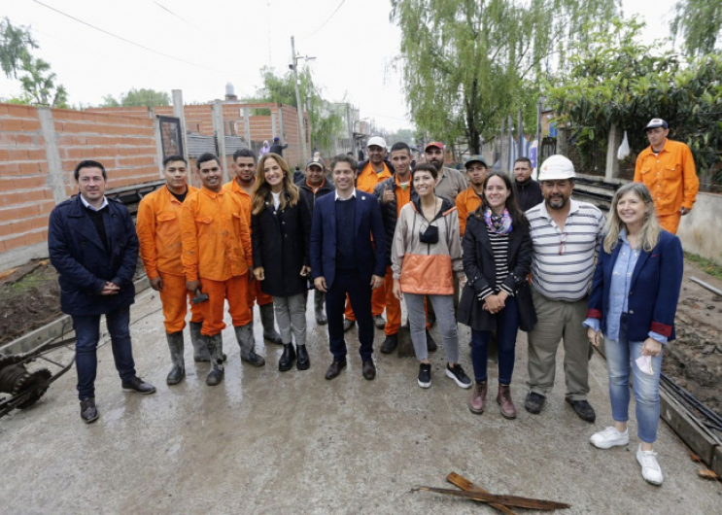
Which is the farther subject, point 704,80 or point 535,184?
point 704,80

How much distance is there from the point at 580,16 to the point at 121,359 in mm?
17124

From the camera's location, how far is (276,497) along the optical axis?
2545 millimetres

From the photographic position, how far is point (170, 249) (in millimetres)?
3865

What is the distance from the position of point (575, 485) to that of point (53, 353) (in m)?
4.92

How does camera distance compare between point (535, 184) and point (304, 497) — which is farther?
point (535, 184)

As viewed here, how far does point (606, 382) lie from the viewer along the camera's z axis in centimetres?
370

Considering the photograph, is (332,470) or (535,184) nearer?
(332,470)

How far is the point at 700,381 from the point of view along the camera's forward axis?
3.74m

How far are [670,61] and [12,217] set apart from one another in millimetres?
11372

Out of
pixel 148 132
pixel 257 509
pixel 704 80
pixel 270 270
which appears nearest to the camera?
pixel 257 509

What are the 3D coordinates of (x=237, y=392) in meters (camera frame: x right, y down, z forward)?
(-1.06, 1.16, 3.73)

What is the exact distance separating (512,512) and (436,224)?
79.8 inches

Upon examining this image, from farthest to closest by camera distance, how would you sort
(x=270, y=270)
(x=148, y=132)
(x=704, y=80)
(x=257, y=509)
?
(x=148, y=132)
(x=704, y=80)
(x=270, y=270)
(x=257, y=509)

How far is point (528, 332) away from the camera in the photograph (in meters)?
3.28

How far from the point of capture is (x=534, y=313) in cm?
319

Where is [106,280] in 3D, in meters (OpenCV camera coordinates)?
(-1.98, 0.18, 3.37)

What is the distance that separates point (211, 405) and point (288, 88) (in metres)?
34.3

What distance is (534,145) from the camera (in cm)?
1281

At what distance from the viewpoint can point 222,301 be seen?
155 inches

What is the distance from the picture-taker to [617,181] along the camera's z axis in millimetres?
9422

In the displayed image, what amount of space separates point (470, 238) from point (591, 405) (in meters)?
1.58

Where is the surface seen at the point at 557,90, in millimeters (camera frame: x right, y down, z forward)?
(4115, -3493, 9094)
